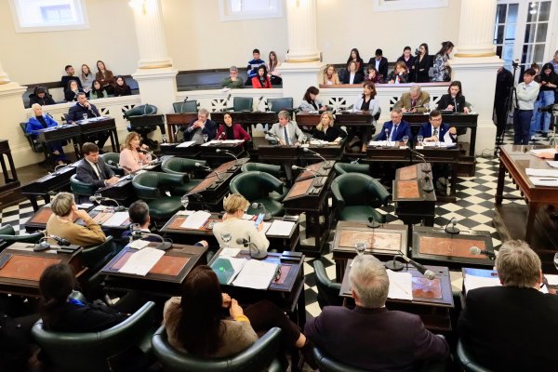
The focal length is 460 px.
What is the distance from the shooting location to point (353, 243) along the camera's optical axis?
352cm

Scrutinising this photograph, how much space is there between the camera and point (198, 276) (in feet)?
7.44

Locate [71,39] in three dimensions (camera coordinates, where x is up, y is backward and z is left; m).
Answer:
(3.60, -11.32, 5.11)

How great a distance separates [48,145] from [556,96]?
968 centimetres

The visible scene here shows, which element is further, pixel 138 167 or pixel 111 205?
pixel 138 167

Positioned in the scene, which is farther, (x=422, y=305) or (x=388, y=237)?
(x=388, y=237)

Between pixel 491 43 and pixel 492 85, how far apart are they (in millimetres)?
721

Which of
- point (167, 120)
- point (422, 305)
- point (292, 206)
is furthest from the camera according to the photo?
point (167, 120)

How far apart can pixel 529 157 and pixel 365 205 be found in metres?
1.79

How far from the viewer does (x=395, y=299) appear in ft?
8.96

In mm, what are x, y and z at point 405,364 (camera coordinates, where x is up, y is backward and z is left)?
(-839, -2168, -598)

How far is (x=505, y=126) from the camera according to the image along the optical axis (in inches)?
354

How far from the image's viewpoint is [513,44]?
10070mm

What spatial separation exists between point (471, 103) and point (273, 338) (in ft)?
23.4

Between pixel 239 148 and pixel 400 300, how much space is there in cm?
465

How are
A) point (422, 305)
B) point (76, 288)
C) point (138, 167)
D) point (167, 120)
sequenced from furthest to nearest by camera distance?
point (167, 120) → point (138, 167) → point (76, 288) → point (422, 305)

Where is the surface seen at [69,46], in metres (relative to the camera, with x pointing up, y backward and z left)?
(3.42, -11.32, 5.16)

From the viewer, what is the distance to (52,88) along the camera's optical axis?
1122cm

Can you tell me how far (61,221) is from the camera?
12.6 ft

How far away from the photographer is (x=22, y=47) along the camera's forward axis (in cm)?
1068

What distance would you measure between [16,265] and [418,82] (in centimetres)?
837

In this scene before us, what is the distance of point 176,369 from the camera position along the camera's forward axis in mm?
2221

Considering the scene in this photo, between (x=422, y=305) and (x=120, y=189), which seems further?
(x=120, y=189)
